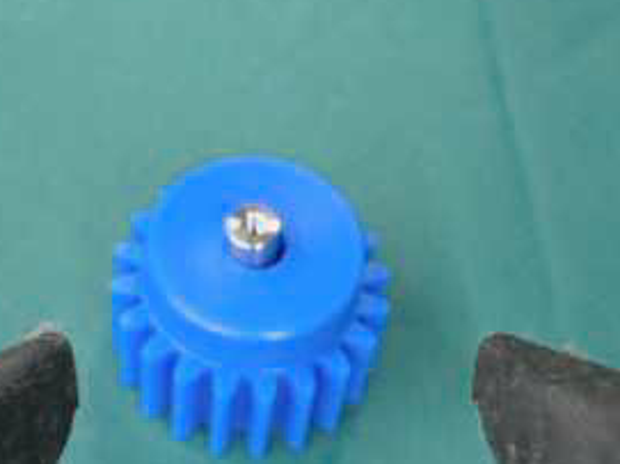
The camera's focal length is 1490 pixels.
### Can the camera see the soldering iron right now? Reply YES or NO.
NO.

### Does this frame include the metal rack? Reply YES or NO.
NO.

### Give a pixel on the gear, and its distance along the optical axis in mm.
(243, 318), 320 mm

